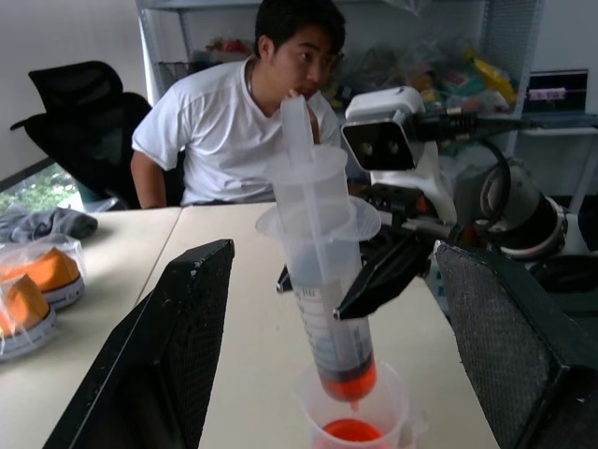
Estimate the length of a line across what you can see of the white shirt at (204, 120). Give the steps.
Actual size ≈ 33.4 cm
Edge pixels: (198, 73), (216, 199)
Apparent size = √((216 - 198)² + (199 - 73)²) = 127 px
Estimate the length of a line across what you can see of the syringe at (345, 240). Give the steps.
Actual size ≈ 5.0 cm
Edge pixels: (286, 264), (380, 226)
Apparent size = √((380 - 286)² + (264 - 226)²) = 101 px
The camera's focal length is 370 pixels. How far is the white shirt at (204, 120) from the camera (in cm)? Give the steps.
Distance = focal length × actual size / apparent size = 370 × 33.4 / 127 = 97.3 cm
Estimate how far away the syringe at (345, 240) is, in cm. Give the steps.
Distance = focal length × actual size / apparent size = 370 × 5.0 / 101 = 18.3 cm
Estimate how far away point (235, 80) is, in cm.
91.9
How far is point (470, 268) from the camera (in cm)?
8.2
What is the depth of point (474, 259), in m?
0.08
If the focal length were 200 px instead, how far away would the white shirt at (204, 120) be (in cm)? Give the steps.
Distance = focal length × actual size / apparent size = 200 × 33.4 / 127 = 52.6 cm
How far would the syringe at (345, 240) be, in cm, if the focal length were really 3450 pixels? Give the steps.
Distance = focal length × actual size / apparent size = 3450 × 5.0 / 101 = 170.8 cm
